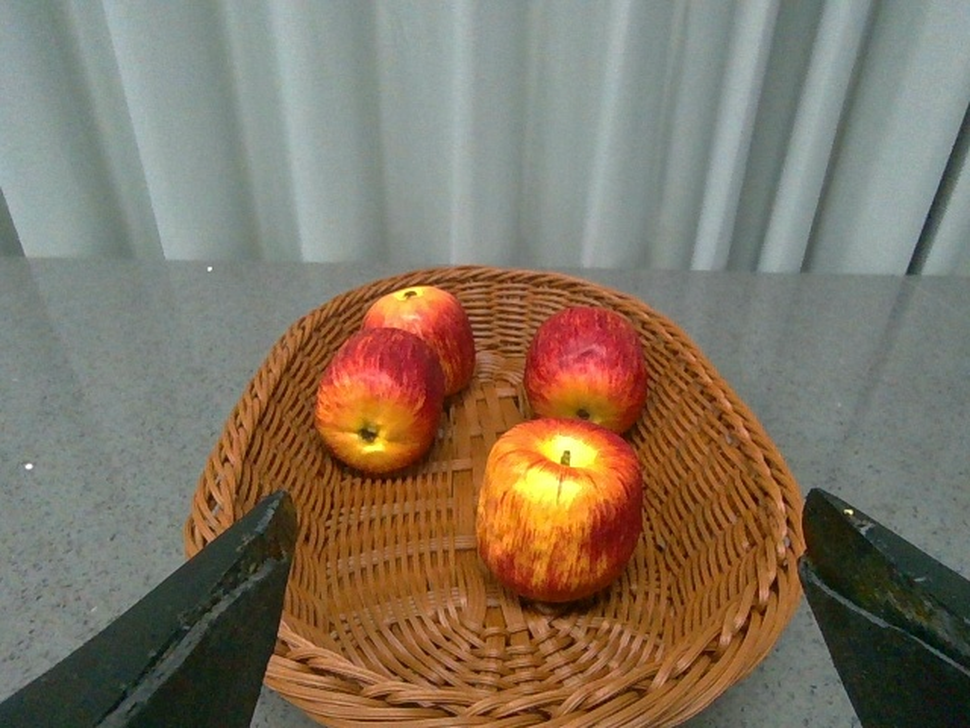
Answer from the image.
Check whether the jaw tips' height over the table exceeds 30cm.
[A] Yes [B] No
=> B
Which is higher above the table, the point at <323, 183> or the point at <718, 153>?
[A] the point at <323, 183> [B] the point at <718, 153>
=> B
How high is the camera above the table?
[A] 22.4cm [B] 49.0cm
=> A
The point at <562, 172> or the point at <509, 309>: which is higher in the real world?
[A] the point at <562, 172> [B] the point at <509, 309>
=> A
